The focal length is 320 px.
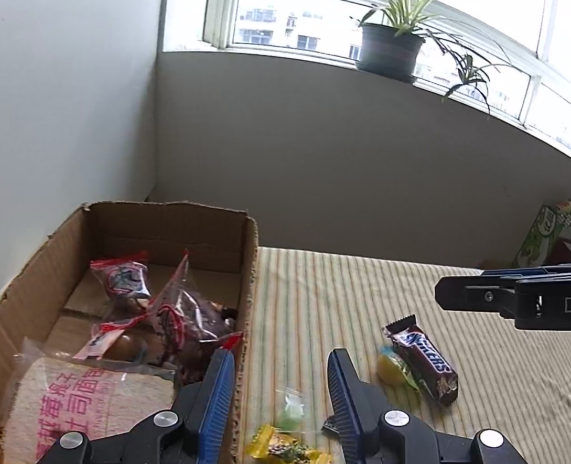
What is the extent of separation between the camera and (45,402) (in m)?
0.112

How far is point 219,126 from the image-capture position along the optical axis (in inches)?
26.23

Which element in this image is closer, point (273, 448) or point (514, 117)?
point (273, 448)

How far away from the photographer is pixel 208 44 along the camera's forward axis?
112.1cm

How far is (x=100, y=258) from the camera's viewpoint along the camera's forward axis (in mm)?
283

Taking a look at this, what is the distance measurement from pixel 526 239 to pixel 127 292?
110.5 cm

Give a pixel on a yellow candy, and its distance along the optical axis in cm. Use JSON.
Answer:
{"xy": [292, 456], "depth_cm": 15.0}

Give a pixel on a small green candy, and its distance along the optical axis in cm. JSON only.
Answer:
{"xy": [292, 411], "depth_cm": 17.8}

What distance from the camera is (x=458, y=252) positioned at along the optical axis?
2.850 feet

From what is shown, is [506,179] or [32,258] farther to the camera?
[506,179]

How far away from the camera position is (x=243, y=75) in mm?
614

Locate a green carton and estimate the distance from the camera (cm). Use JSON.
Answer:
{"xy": [544, 236], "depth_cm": 76.3}

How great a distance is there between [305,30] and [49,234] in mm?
1327

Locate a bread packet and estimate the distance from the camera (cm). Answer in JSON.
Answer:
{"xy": [77, 398], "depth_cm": 12.0}

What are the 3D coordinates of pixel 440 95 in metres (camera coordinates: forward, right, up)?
(0.636, 0.353, 0.326)

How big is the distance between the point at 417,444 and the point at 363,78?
0.693 metres

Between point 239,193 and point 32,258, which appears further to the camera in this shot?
point 239,193

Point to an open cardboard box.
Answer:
(253, 293)

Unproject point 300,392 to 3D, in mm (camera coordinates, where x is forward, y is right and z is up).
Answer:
(204, 11, -111)

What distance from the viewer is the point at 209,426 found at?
0.238 ft

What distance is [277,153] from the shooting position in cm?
70.6

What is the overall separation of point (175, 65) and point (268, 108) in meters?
0.223

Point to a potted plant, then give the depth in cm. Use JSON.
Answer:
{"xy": [392, 47], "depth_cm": 59.2}
